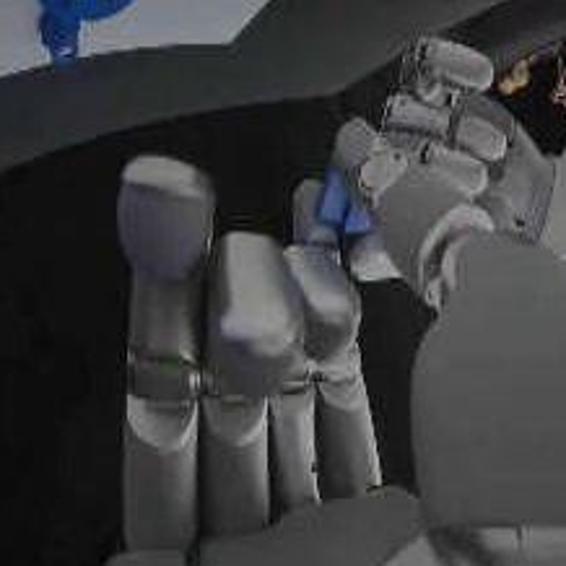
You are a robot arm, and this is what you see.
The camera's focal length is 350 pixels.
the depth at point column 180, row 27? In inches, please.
Estimated at 9.6 inches.

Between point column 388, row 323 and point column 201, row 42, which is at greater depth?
Point column 388, row 323, it's more distant.

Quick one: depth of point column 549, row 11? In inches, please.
35.1 inches from the camera.

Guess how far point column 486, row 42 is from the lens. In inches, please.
Estimated at 42.7 inches.

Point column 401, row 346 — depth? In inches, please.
Maybe 58.8 inches.

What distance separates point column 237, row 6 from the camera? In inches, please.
Roughly 9.9 inches from the viewpoint.

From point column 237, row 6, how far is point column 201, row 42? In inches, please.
~1.9 inches

